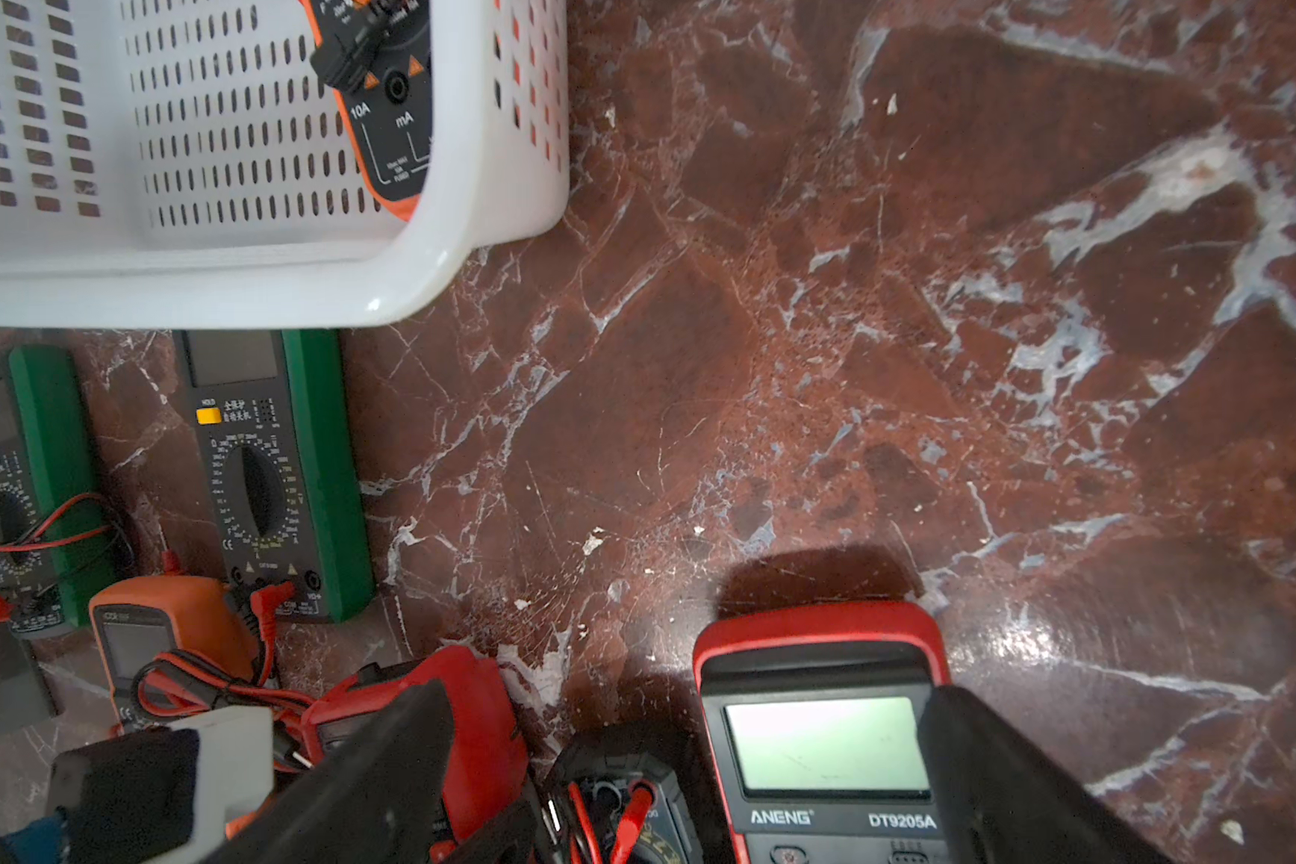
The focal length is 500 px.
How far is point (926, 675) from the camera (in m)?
0.160
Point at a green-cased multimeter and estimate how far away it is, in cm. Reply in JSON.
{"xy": [262, 380], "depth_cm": 23.9}
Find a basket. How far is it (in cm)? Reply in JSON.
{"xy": [178, 202], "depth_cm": 26.9}
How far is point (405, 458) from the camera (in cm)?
25.4
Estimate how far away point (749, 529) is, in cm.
20.4
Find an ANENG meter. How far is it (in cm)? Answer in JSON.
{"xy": [820, 682], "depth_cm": 17.0}
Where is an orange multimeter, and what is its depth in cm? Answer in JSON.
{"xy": [153, 613], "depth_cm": 26.6}
